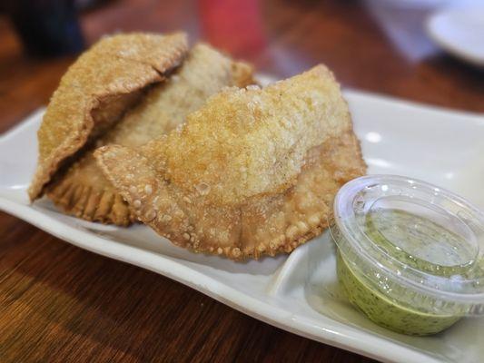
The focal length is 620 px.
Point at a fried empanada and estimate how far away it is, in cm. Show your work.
Position in the image: (245, 169)
Edges: (131, 205), (354, 134)
Apparent span = sqrt((354 - 131)^2 + (205 - 134)^2) = 234 px
Real span ≈ 10.0 cm
Depth = focal length * real span / apparent span = 620 * 10.0 / 234 = 26.5 cm
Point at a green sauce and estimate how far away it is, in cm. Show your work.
Position in the image: (416, 255)
Edges: (382, 326), (427, 219)
Apparent span = sqrt((427 - 382)^2 + (326 - 219)^2) = 116 px
Real span ≈ 4.6 cm
Depth = focal length * real span / apparent span = 620 * 4.6 / 116 = 24.6 cm
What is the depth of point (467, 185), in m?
0.326
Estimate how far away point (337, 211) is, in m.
0.258
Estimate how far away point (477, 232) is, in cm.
25.9
